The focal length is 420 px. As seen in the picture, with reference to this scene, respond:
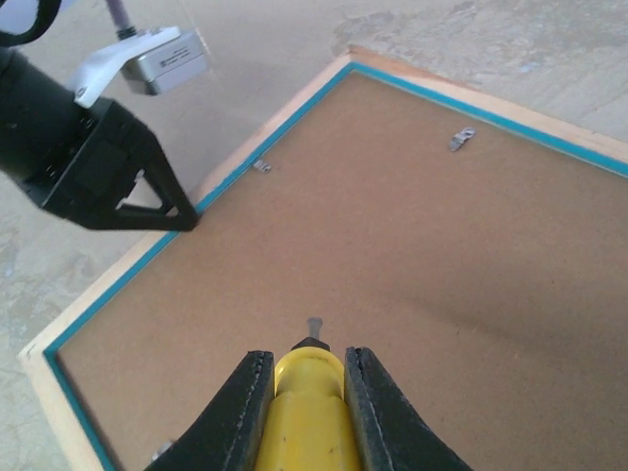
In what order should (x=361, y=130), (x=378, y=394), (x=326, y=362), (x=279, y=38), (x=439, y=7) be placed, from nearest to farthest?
(x=378, y=394), (x=326, y=362), (x=361, y=130), (x=439, y=7), (x=279, y=38)

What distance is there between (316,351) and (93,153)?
0.564 ft

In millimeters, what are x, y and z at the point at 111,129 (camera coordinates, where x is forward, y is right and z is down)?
(212, -105, -55)

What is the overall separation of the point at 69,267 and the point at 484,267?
301mm

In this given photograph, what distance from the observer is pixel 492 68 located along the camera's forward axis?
316 millimetres

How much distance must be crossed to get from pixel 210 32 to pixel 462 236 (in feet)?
1.195

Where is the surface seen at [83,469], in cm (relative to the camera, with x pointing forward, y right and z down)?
(22.7, -12.7, 12.9)

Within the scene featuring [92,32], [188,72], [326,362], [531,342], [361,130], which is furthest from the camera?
[92,32]

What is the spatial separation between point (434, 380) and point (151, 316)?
17.6 cm

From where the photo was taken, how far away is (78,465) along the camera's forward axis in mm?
230

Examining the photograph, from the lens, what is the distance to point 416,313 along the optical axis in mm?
227

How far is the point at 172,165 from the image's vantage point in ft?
1.154

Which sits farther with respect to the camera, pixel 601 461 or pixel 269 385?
pixel 601 461

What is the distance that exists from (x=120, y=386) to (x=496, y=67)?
34.3 centimetres

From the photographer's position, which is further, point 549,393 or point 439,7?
point 439,7

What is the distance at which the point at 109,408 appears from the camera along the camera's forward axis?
24.3cm

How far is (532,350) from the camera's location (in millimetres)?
204

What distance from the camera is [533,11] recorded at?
13.26 inches

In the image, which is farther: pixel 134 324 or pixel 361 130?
pixel 361 130

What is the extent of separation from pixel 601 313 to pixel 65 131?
0.285 meters

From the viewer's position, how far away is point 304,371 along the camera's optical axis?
9.2 centimetres

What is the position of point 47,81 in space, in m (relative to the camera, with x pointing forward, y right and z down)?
(0.208, -0.137, -0.079)

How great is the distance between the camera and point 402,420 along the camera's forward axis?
2.43 inches
